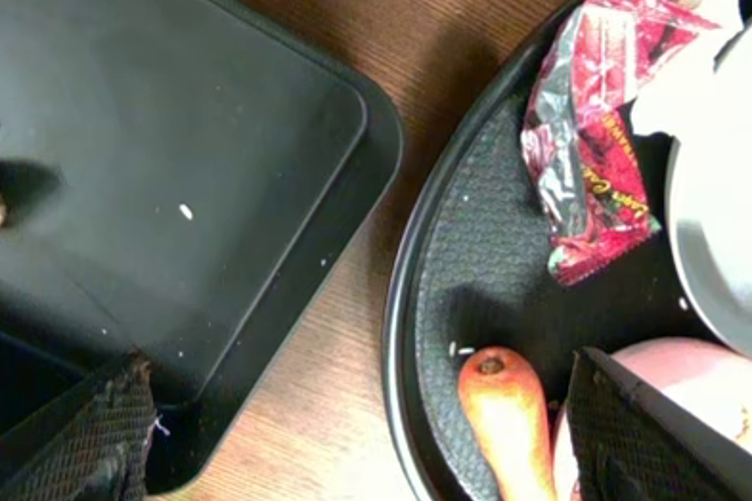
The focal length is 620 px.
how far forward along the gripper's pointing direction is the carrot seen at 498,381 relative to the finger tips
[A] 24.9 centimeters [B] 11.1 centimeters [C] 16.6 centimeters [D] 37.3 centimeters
B
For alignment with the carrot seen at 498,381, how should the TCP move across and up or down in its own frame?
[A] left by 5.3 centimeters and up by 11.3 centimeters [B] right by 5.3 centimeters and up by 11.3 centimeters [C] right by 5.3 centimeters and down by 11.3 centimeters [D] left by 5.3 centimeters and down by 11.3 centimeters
C
